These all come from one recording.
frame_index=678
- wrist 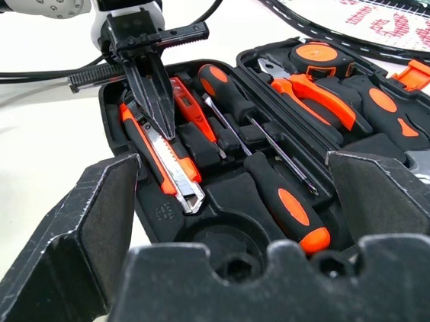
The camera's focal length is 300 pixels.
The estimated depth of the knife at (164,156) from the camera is 22.5cm.
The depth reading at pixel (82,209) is 6.3cm.
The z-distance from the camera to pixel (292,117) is 25.8cm.
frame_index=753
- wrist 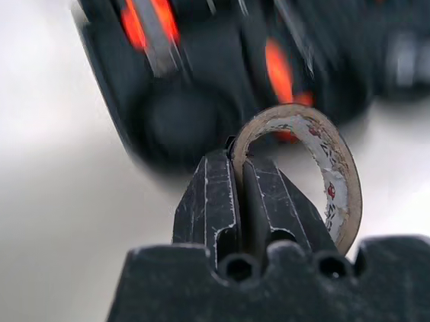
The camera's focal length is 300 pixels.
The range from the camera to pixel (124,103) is 14.9cm.
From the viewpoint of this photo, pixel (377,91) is 16.9cm away.
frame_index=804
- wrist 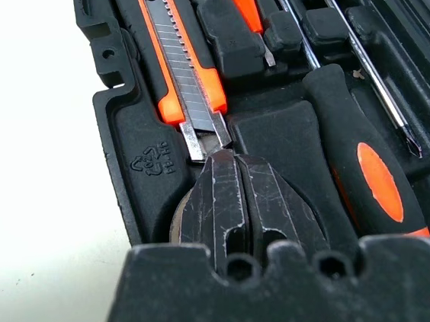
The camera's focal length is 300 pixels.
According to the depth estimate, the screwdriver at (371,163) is 11.2cm from the camera.
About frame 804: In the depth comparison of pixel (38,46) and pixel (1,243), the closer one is pixel (1,243).
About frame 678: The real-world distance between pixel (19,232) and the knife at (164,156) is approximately 10.8cm.
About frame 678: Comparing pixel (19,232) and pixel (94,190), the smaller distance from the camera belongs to pixel (94,190).
